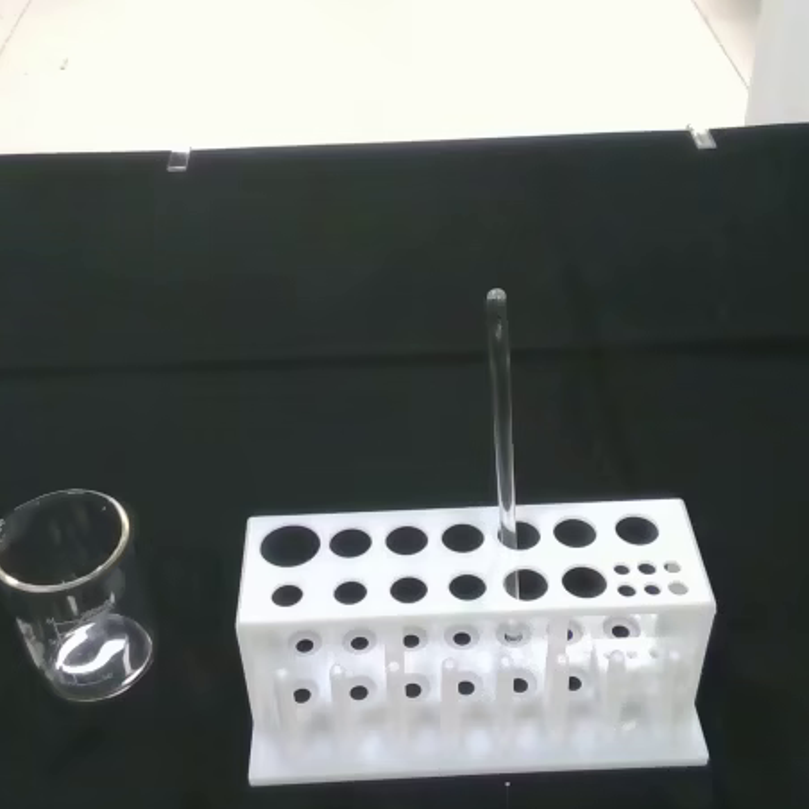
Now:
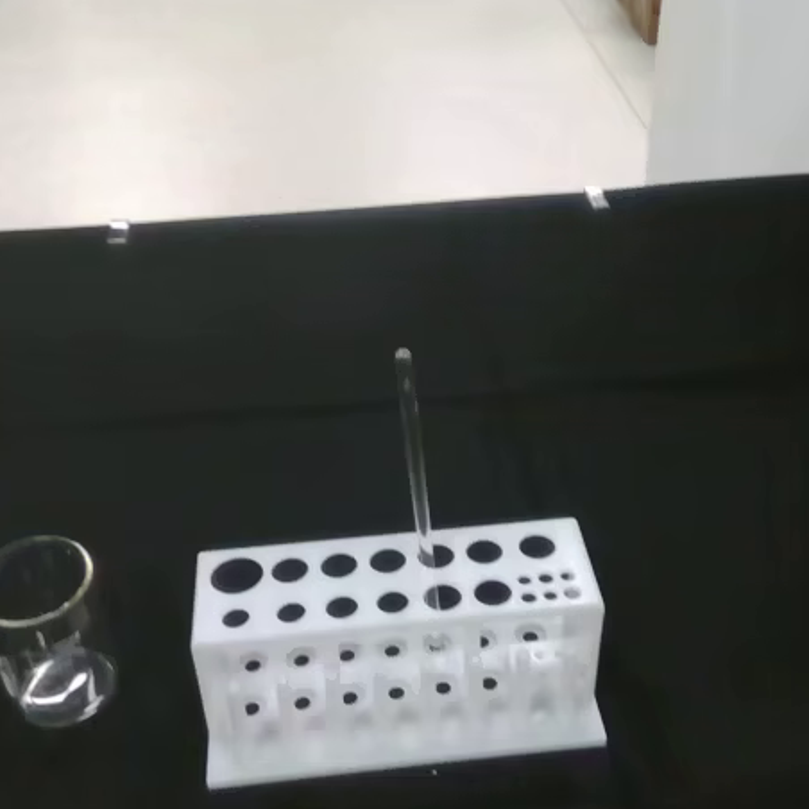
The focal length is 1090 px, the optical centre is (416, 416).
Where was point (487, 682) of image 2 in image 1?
[572, 682]
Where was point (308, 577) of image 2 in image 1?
[371, 552]
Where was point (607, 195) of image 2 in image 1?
[714, 135]
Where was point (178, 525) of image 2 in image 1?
[227, 487]
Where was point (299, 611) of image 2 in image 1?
[360, 590]
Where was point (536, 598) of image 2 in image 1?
[634, 592]
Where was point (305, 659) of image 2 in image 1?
[363, 642]
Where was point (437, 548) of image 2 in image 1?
[521, 526]
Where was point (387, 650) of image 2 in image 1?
[456, 637]
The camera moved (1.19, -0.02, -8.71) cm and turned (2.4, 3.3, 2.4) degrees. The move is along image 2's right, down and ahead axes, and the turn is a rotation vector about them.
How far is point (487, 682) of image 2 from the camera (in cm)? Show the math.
Same point in image 1: (572, 682)
Lens distortion: small
Corrected for the turn = (572, 682) rotated by (-2.4, -3.3, -2.4) degrees = (522, 723)
Shift in y = 723 − 682 = 41 px
Pixels from centre = 723 − 416 = 307 px
Depth = (focal length × move down − pixels from centre × move ahead) ÷ shift = (1090 × (-0.02) − 307 × (-8.71)) ÷ 41 = (-21.8 − (-2673.97)) ÷ 41 = 2652.17 ÷ 41 = 64.7 cm
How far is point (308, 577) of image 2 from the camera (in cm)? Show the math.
Same point in image 1: (371, 552)
Lens distortion: small
Corrected for the turn = (371, 552) rotated by (-2.4, -3.3, -2.4) degrees = (314, 602)
Shift in y = 602 − 577 = 25 px
Pixels from centre = 602 − 416 = 186 px
Depth = (focal length × move down − pixels from centre × move ahead) ÷ shift = (1090 × (-0.02) − 186 × (-8.71)) ÷ 25 = (-21.8 − (-1620.06)) ÷ 25 = 1598.26 ÷ 25 = 63.9 cm
